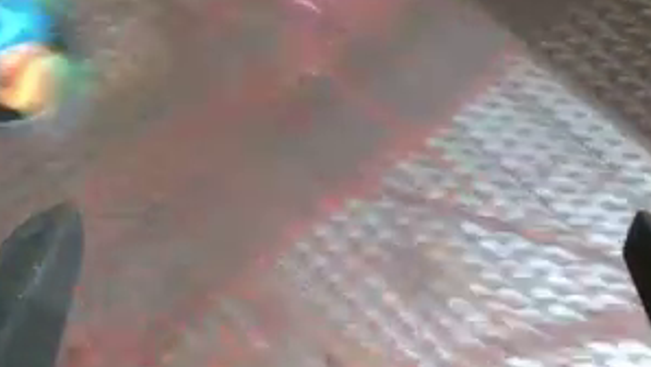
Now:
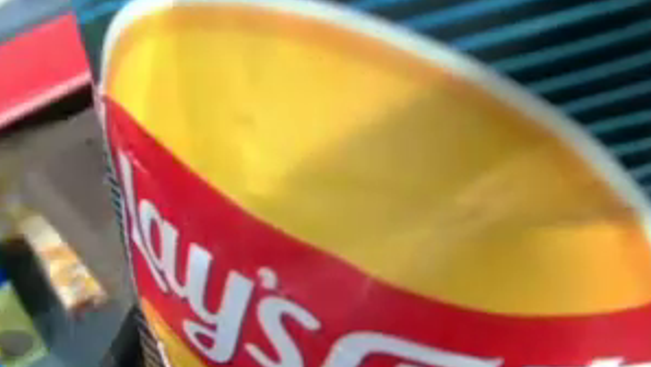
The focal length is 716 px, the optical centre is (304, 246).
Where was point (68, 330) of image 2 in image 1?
out of view
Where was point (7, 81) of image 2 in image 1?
out of view
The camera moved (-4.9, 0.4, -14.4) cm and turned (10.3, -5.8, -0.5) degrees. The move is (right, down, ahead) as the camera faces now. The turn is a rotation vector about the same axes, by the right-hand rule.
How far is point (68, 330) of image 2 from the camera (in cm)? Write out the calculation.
In image 1: out of view, so can't triangulate
Estimated depth ≈ 77.6 cm
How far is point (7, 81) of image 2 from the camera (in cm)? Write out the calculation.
In image 1: out of view, so can't triangulate
Estimated depth ≈ 42.0 cm
